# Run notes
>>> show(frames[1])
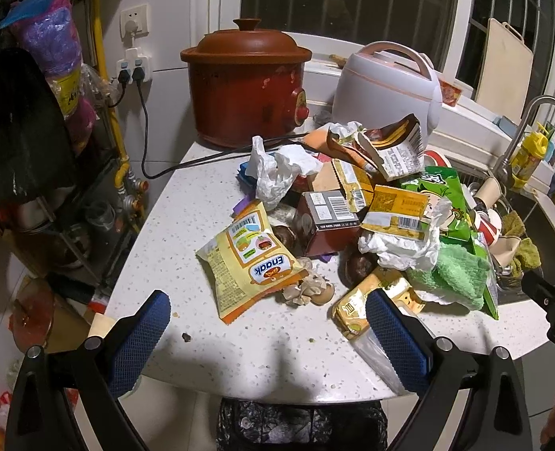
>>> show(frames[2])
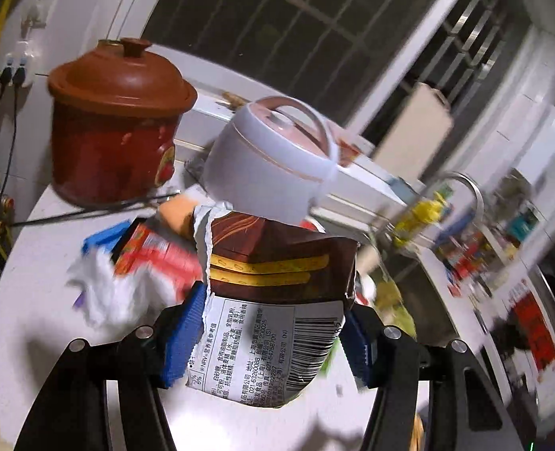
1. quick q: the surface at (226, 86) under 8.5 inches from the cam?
No.
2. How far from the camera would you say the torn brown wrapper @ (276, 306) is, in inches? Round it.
Close to 4 inches.
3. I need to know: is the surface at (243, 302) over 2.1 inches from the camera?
Yes.
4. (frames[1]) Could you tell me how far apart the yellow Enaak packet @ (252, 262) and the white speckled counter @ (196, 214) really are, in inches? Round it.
About 6 inches.
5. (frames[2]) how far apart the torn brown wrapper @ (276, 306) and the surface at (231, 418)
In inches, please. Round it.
8 inches
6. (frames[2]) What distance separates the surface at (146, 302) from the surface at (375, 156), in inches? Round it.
Around 32 inches.
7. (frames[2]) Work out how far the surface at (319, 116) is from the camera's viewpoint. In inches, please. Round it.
14 inches from the camera.
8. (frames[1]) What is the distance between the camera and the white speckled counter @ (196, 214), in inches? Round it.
About 12 inches.
